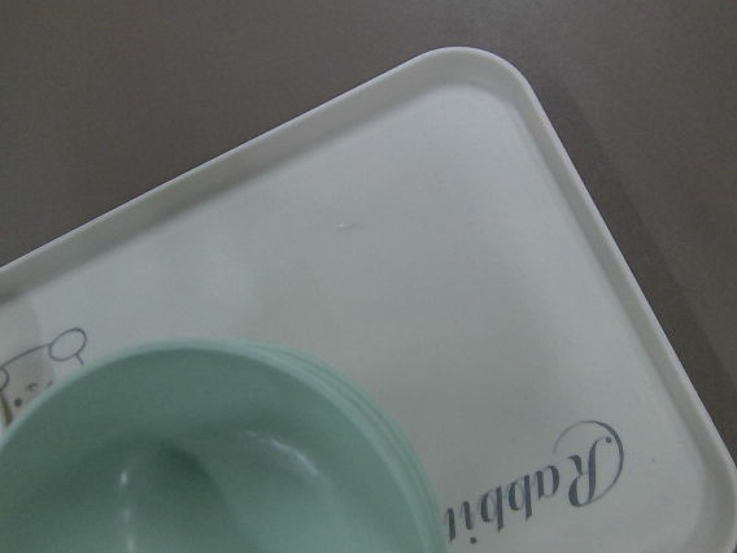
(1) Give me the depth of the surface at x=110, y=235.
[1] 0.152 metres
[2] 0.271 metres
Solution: 2
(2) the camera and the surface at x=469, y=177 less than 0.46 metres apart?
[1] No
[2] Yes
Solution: 2
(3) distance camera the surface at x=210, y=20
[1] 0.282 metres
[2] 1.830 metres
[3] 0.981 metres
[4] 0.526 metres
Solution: 1
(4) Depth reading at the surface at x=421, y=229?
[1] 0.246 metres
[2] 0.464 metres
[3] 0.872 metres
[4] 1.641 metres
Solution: 1
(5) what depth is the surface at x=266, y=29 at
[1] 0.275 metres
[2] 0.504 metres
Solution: 1
